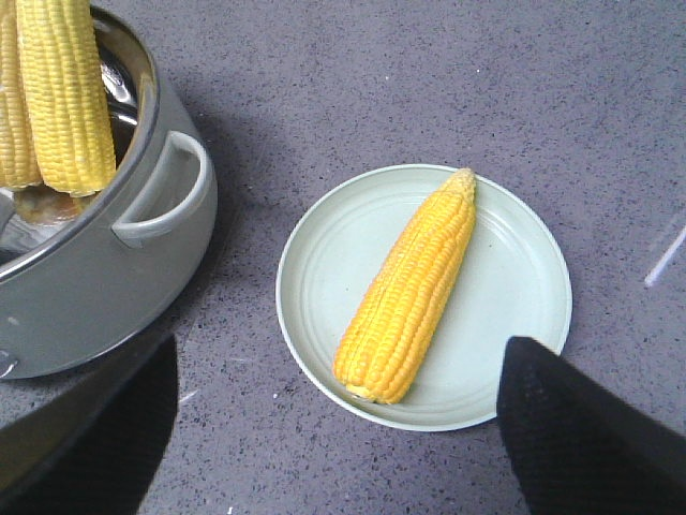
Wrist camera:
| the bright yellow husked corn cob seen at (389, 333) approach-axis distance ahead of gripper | 182 millimeters |
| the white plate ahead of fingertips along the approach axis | 232 millimeters |
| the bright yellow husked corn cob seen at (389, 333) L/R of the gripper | right |
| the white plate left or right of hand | right |
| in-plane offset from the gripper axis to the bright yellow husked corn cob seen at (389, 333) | 30 millimeters right, 99 millimeters down |
